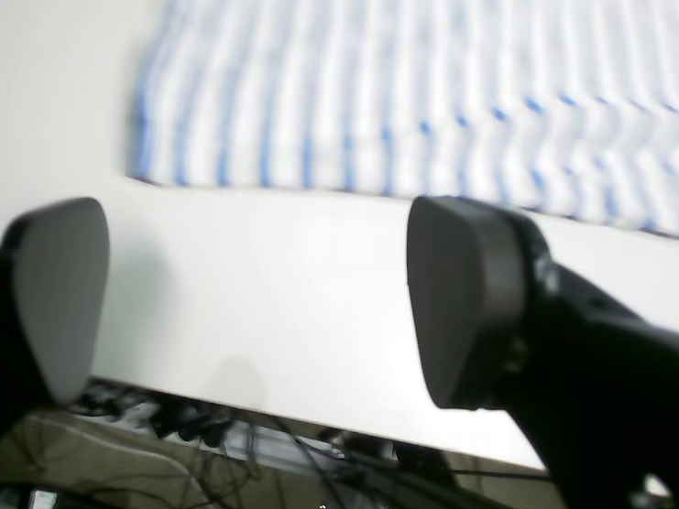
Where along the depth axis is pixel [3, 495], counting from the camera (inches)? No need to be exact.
28
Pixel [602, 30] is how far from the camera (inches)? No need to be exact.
11
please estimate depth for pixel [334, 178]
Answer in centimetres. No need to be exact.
22
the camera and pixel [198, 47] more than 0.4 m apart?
no
